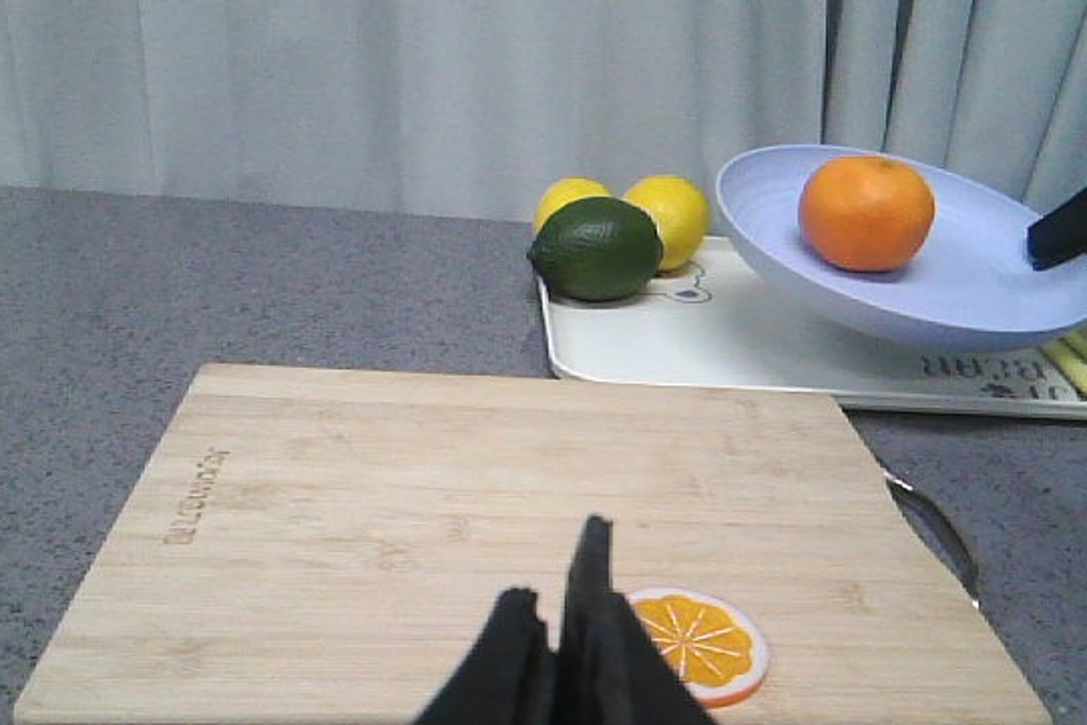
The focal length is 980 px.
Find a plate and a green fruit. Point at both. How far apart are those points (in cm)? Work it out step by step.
Plate: at (969, 292), depth ≈ 58.6 cm
Green fruit: at (595, 252), depth ≈ 62.0 cm
Gap in the image plane ≈ 22.2 cm
Depth gap = 62.0 - 58.6 = 3.4 cm
Total distance = √(gap in the image plane² + depth gap²) = √(22.2² + 3.4²) = 22.5 cm
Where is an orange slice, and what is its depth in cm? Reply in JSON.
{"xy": [712, 643], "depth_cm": 34.1}
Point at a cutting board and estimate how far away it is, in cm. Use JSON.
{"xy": [310, 553], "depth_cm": 37.2}
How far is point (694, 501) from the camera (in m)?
0.429
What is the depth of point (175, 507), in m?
0.389
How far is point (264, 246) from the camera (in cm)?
70.4
